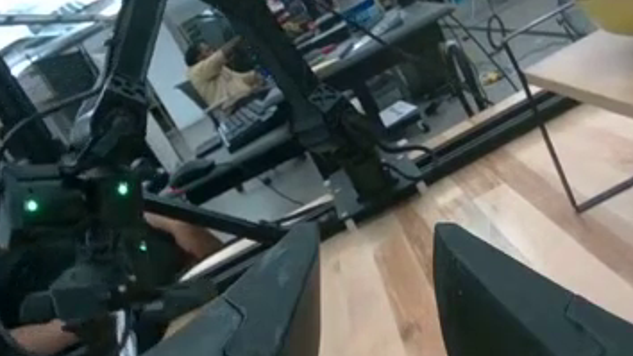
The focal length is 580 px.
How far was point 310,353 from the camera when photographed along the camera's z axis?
90mm

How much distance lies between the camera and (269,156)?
4.340 feet

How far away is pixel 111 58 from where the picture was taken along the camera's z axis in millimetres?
602

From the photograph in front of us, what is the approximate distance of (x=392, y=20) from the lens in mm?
1415

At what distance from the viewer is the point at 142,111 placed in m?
0.59

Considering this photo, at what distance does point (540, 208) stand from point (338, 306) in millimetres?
234

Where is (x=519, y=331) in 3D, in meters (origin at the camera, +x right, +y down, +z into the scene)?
(0.024, 0.018, 0.070)

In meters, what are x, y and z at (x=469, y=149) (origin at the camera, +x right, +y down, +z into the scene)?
(0.211, -0.040, 0.801)

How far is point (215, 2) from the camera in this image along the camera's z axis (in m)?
0.69

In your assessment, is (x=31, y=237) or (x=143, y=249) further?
(x=143, y=249)

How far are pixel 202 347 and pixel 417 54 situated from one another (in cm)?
128.5

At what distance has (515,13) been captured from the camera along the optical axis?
413.8 cm

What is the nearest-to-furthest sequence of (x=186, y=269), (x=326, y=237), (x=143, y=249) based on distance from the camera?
(x=143, y=249), (x=326, y=237), (x=186, y=269)

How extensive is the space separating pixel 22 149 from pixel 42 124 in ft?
0.14

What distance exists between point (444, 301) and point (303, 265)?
0.091ft

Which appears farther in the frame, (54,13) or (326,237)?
(54,13)

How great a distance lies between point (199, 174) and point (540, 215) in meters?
0.87

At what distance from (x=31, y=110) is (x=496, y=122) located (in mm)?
647

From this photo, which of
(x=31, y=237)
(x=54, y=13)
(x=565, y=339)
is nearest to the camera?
(x=565, y=339)

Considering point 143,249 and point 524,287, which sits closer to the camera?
point 524,287

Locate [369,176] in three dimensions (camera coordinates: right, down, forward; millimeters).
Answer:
(72, -3, 798)

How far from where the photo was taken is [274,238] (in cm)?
82.7

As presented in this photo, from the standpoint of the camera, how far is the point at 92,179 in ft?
1.85
